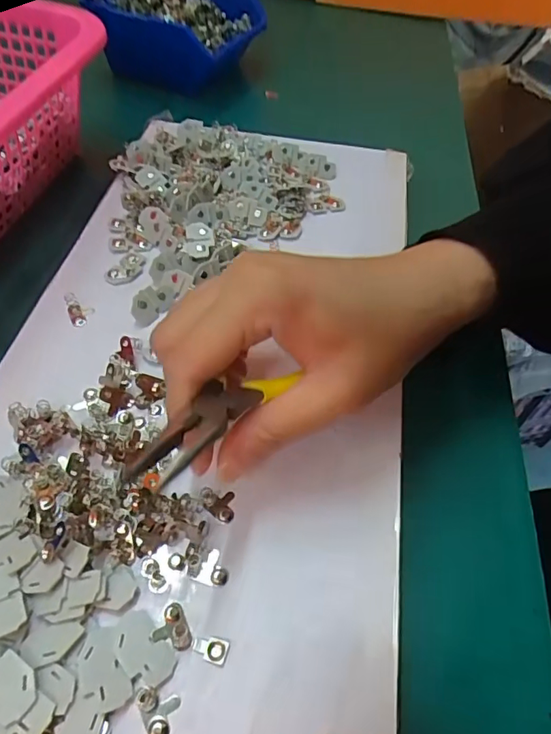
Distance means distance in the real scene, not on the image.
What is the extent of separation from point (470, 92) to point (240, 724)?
1.071m

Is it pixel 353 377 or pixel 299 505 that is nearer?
pixel 353 377

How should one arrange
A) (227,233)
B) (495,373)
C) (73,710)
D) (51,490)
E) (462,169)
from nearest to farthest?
(73,710) < (51,490) < (495,373) < (227,233) < (462,169)

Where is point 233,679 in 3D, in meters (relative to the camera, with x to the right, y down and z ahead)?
(-0.015, 0.113, 0.184)

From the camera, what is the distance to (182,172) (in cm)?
35.7

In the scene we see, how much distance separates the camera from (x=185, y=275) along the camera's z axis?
292mm

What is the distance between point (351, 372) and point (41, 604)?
5.73 inches

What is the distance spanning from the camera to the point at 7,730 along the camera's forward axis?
16.6cm

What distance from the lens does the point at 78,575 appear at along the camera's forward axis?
0.196m

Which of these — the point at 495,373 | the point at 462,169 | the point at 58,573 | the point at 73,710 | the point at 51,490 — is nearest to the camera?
the point at 73,710

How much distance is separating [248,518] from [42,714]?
0.096 metres

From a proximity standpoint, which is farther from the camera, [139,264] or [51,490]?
[139,264]

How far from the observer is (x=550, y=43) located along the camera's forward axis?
5.533ft

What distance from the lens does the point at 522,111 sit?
0.999m

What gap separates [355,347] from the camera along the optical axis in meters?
0.192

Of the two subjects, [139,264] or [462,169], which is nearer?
[139,264]

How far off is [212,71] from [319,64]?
1.511 ft

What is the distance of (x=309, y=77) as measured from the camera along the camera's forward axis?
34.71 inches

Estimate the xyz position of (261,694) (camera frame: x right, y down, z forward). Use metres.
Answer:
(-0.005, 0.117, 0.182)

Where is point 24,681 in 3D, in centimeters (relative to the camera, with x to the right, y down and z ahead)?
(-8.5, 10.6, 17.4)

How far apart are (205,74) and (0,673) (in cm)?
46.3

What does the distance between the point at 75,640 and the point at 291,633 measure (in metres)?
0.079

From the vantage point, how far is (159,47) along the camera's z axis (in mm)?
447
